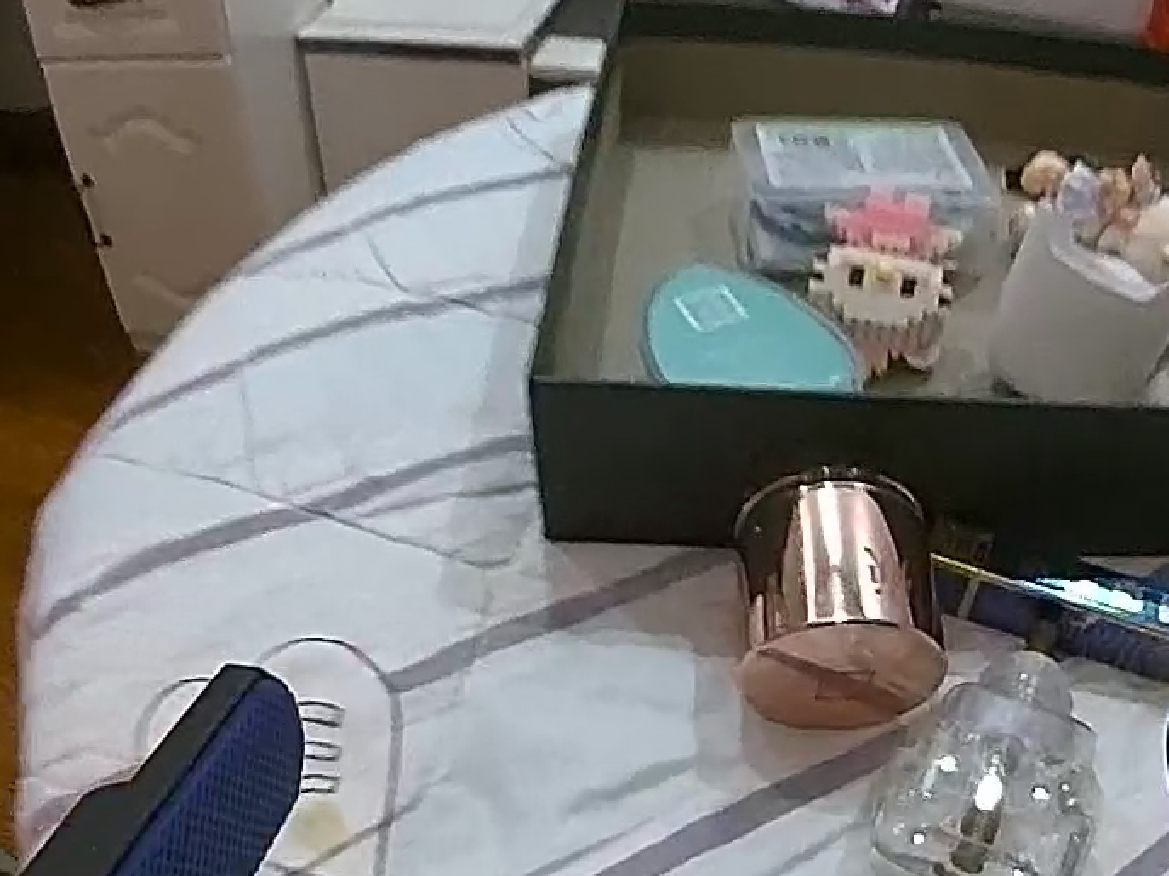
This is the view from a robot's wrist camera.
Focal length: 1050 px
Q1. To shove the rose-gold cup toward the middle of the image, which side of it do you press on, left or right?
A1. right

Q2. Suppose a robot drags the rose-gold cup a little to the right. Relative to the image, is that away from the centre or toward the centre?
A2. away from the centre

